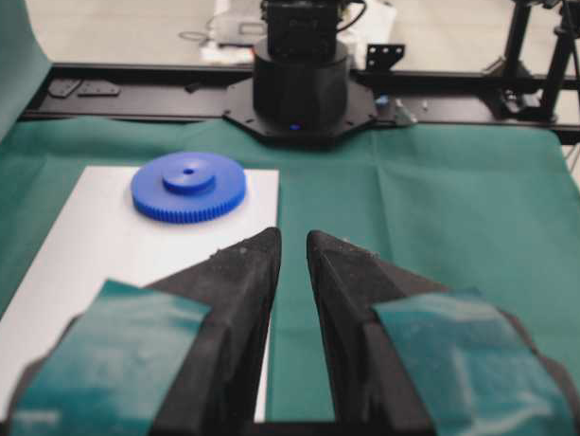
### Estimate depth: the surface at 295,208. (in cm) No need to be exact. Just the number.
58

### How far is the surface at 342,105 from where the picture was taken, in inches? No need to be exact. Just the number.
27

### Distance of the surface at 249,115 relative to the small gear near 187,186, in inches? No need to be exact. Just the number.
6

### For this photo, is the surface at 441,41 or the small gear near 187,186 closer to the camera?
small gear near 187,186

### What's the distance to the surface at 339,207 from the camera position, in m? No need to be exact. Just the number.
0.58

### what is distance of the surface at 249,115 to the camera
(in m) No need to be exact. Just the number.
0.69

